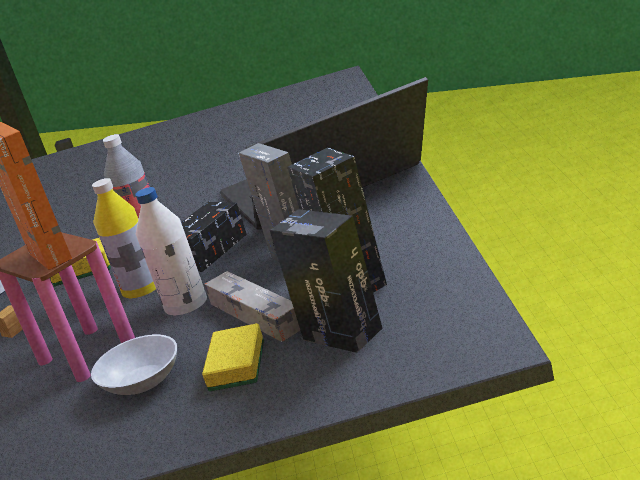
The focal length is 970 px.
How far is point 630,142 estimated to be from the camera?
3459mm

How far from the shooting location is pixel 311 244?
1.227 metres

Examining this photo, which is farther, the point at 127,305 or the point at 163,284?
the point at 127,305

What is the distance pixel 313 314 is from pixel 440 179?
235.9 cm

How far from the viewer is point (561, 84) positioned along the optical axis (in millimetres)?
4144

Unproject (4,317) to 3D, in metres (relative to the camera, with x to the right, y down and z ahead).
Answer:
(-0.507, 0.124, 1.563)

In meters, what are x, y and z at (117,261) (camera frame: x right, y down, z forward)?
(-0.325, 0.035, 1.565)

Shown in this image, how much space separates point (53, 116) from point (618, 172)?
3.347 m

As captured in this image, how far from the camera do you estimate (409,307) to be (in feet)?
4.425

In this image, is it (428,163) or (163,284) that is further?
(428,163)

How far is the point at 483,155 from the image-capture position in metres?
3.686

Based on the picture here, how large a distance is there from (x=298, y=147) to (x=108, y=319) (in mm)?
412

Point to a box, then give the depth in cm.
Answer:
(253,305), 138.6 cm

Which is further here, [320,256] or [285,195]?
[285,195]

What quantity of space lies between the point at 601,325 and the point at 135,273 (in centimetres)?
140.7

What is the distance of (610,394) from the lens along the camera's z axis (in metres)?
2.269

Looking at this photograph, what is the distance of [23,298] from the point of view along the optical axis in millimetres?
1427

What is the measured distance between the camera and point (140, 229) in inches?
57.17
